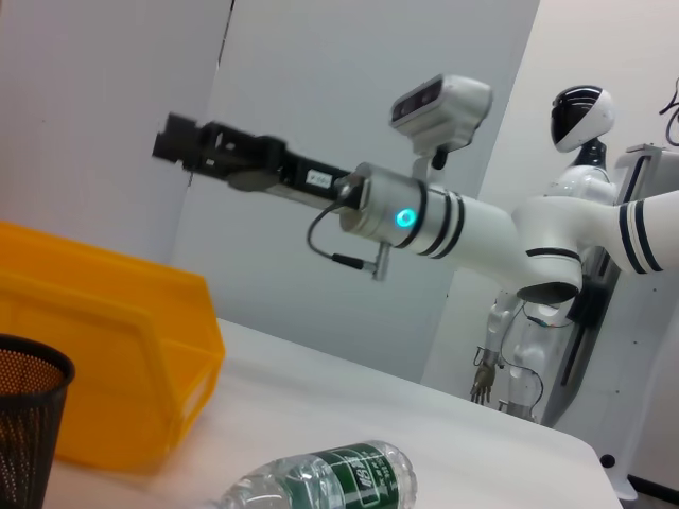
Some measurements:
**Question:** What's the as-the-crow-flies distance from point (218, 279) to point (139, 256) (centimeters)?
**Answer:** About 13 cm apart.

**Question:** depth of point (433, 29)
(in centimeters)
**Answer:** That's 85 cm.

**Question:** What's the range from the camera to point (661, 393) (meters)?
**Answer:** It's 2.64 m away.

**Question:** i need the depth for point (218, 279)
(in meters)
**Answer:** I'd say 0.91 m.

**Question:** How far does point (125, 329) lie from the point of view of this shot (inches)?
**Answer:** 16 in or so.

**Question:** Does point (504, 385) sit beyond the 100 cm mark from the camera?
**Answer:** Yes.

